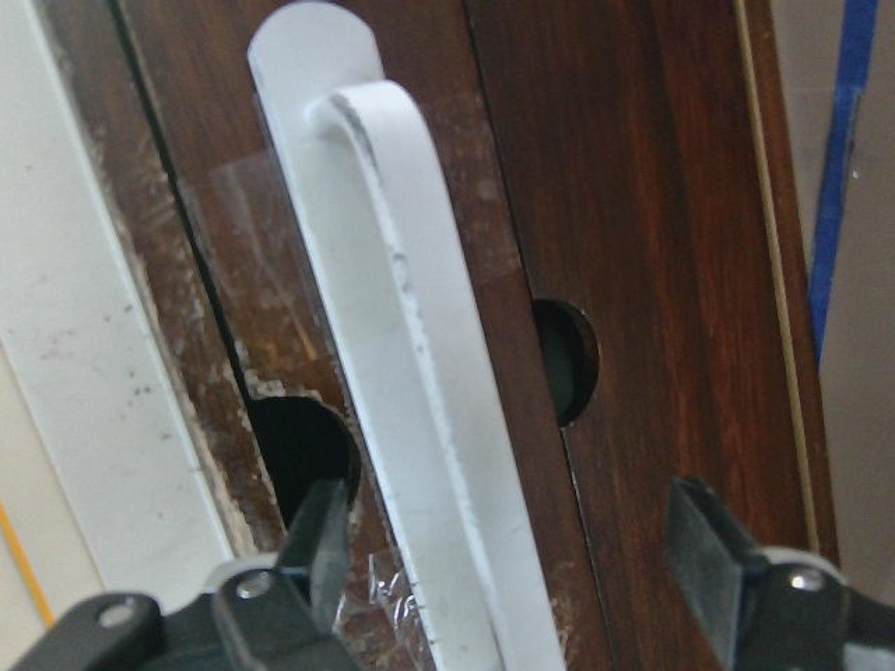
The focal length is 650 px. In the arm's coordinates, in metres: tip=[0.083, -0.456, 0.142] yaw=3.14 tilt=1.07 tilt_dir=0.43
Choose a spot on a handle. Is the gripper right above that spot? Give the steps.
Handle: pixel (406, 408)
Where the gripper would land: (862, 322)
Error right in the picture: about -0.019 m
Error up in the picture: about 0.019 m (measured parallel to the ground, though from here the point appears below the landing spot)
Picture right, in the arm's axes = (cos(yaw), sin(yaw)) = (cos(3.14), sin(3.14)) = (-1.000, 0.002)
Picture up, in the arm's axes = (-sin(yaw), cos(yaw)) = (-0.002, -1.000)
Move = error right * picture right + error up * picture up = -0.019 * (-1.000, 0.002) + 0.019 * (-0.002, -1.000) = (0.019, -0.019) m
New position = tip + move = (0.083, -0.456) + (0.019, -0.019) = (0.102, -0.475) m
Distance to move = sqrt(0.019^2 + (-0.019)^2) = 0.027 m
Lined up (within 0.02 m)? 0.027 >= 0.02, so no
